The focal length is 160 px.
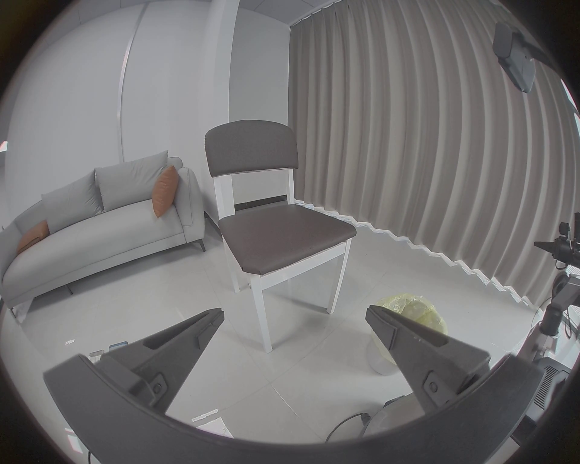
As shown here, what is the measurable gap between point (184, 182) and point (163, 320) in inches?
31.74

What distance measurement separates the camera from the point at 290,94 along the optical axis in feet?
5.930

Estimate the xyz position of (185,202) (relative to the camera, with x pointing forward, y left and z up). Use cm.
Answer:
(91.2, 69.5, 20.4)

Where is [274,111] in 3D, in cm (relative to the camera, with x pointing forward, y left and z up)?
(181.3, 21.9, 168.1)

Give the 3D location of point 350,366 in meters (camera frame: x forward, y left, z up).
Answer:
(0.451, -0.229, -0.502)

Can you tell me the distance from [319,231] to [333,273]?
0.576 m

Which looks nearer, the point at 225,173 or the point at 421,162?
the point at 225,173

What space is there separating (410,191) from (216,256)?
1713mm

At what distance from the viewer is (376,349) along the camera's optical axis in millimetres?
494

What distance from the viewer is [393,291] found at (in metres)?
0.779

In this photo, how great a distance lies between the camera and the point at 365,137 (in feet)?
4.346

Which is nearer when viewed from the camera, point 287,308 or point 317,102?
point 287,308

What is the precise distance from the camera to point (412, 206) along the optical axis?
1.191 meters

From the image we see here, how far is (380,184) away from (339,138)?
2.339ft

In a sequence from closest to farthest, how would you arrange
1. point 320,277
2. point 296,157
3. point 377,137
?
point 296,157 → point 320,277 → point 377,137

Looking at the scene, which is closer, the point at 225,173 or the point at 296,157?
the point at 225,173

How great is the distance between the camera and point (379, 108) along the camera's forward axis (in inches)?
43.16

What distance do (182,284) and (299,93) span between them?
252.7 centimetres

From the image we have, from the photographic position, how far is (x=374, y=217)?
151.5 cm

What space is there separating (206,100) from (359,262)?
168.9cm

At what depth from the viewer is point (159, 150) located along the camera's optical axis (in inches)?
47.12

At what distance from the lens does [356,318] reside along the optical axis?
0.650 m

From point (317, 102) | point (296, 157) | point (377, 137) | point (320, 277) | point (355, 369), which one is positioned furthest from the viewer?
point (317, 102)
